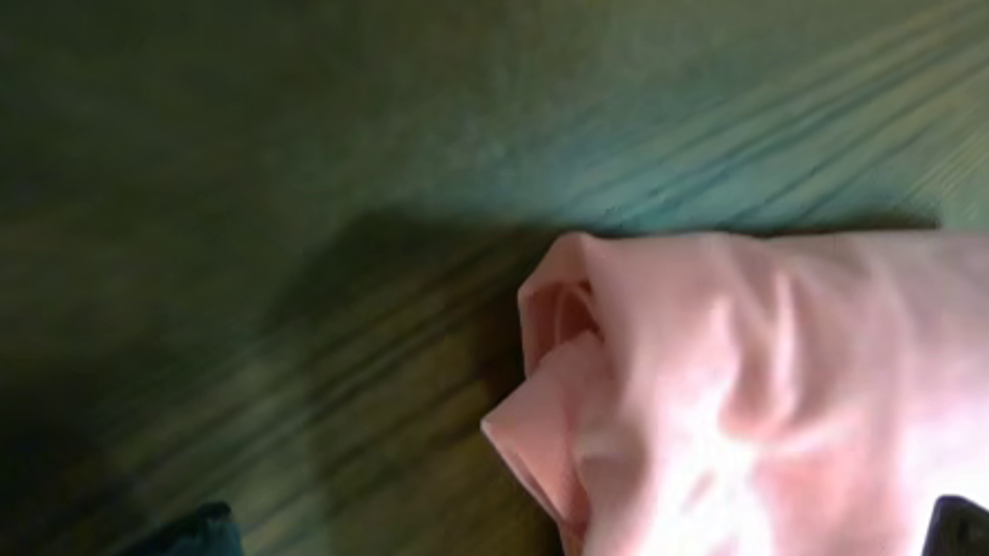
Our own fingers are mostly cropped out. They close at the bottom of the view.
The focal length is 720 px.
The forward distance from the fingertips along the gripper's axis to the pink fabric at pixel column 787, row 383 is 3.5 cm.
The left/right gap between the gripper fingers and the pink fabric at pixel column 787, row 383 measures 3.6 cm right.
